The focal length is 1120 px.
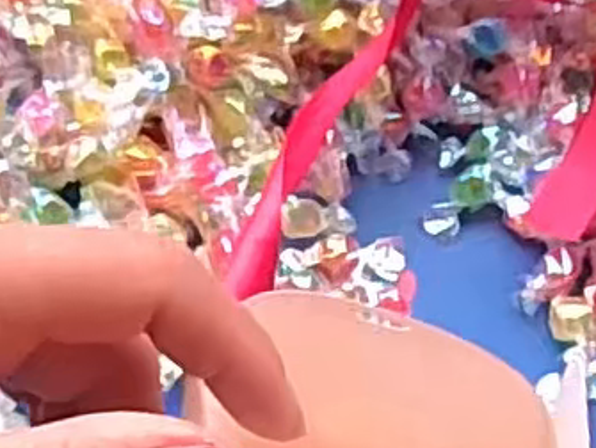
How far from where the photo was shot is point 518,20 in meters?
0.410

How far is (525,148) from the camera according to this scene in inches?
15.74

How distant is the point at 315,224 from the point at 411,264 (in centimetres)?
3.7

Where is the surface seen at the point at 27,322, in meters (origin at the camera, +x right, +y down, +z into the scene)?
(-0.048, 0.018, 0.197)

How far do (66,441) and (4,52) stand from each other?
22.2 cm

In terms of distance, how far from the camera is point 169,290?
0.208 m

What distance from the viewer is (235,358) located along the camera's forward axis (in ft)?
0.708

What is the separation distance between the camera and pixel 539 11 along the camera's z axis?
1.347ft

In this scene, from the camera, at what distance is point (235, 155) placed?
38.7 centimetres

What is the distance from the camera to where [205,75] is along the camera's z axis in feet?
1.278

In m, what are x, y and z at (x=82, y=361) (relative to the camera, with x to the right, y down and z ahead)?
(-0.044, 0.028, 0.226)

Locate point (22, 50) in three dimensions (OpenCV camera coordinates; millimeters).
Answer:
(-93, -58, 380)

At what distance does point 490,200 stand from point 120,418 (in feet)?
0.754

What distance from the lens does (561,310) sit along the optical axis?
0.367 metres

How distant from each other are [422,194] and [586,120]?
0.060 metres

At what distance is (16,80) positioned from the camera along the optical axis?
0.379 m
